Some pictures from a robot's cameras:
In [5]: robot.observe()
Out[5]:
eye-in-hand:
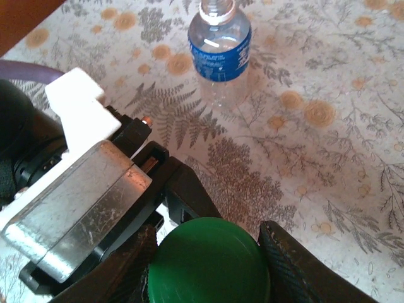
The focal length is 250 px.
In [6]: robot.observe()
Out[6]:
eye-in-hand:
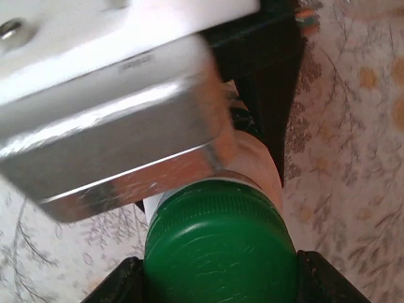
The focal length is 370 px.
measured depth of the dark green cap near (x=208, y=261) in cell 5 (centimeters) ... 7.9
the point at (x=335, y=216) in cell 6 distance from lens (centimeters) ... 33.4
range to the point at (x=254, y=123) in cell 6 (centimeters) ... 14.1
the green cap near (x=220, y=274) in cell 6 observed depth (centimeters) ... 8.9
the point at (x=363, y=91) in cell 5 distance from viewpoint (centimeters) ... 31.5
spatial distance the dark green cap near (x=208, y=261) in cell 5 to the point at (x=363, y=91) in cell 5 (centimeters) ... 33.4
